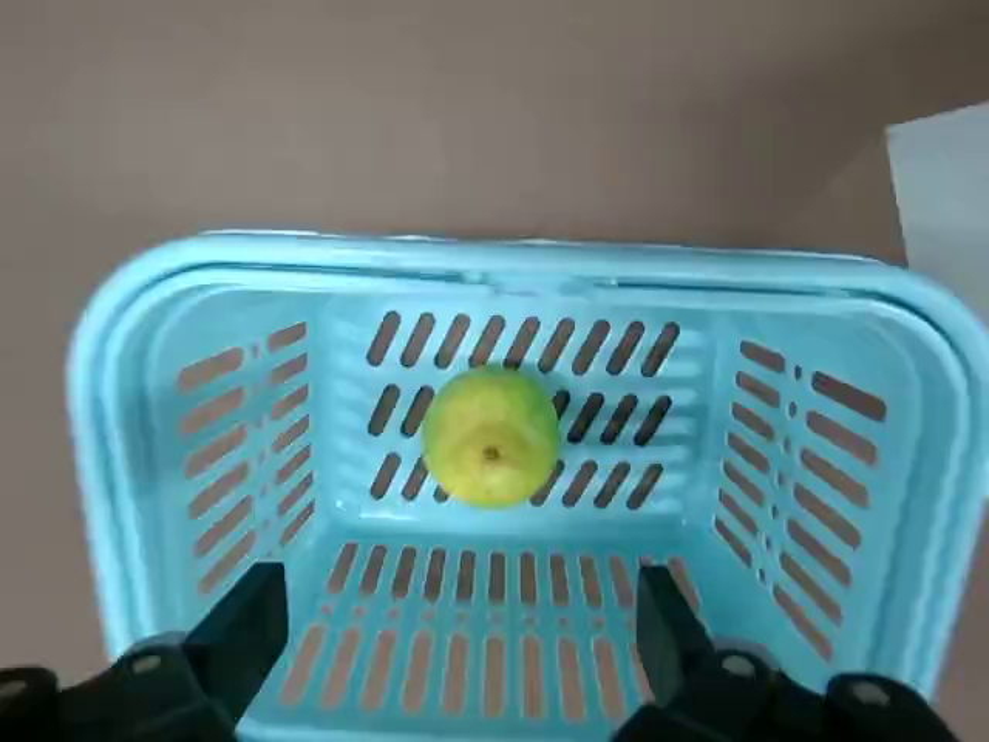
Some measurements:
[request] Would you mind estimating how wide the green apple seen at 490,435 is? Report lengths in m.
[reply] 0.078
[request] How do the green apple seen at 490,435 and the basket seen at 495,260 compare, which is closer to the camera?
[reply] basket
